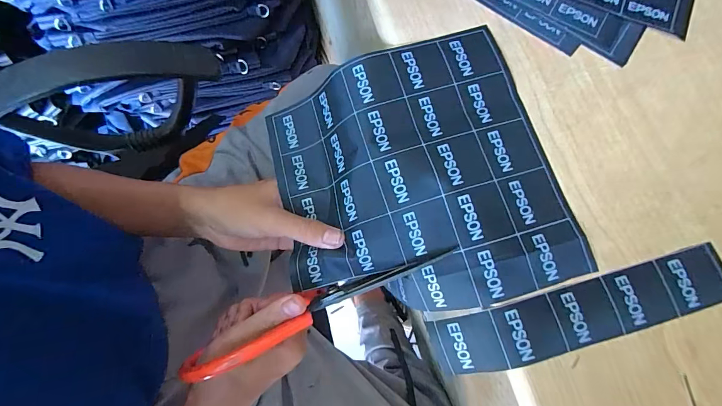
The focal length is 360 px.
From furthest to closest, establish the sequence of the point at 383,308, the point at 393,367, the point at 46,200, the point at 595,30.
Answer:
the point at 383,308 → the point at 393,367 → the point at 595,30 → the point at 46,200

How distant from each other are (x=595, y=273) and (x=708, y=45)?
218 millimetres

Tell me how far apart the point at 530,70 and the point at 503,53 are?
25 millimetres

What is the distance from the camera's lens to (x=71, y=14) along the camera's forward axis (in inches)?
21.92

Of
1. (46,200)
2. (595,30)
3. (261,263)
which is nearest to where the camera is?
(46,200)

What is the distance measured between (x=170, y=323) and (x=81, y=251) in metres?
0.12

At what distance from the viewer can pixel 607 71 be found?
0.952 feet

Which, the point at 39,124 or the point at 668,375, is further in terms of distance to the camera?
the point at 39,124

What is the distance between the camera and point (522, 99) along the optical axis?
0.28m

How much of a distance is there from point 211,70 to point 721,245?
0.52 meters

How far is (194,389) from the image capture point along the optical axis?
25.3 cm

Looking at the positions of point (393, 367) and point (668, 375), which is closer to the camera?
point (668, 375)

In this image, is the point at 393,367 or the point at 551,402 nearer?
the point at 551,402

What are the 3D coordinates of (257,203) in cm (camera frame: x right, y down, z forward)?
(-8.1, 0.0, 27.5)

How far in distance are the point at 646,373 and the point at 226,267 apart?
40.6 cm

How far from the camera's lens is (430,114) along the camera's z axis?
10.71 inches

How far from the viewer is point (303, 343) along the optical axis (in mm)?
277

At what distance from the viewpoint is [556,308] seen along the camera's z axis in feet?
0.81

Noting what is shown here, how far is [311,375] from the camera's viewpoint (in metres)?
0.47

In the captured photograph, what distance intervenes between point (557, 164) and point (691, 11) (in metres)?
0.18

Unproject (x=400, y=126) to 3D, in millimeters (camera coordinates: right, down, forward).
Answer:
(28, -56, 268)

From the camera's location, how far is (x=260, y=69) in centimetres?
72.9

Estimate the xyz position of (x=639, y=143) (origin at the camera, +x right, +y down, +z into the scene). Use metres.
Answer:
(0.207, -0.044, 0.276)
